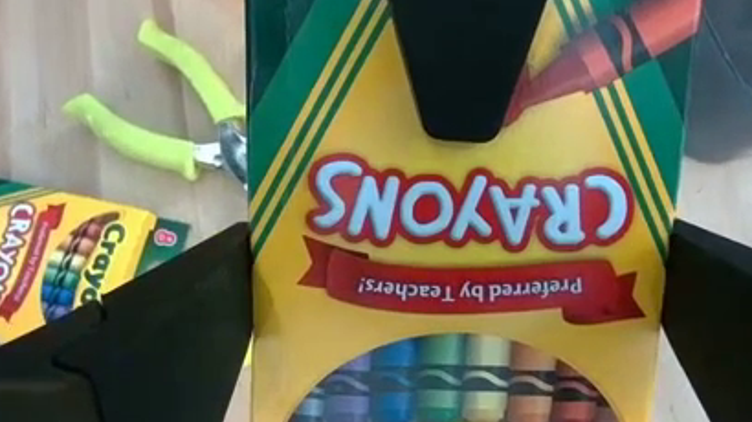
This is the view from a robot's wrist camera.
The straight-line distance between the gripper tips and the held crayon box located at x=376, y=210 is 1.0 in.
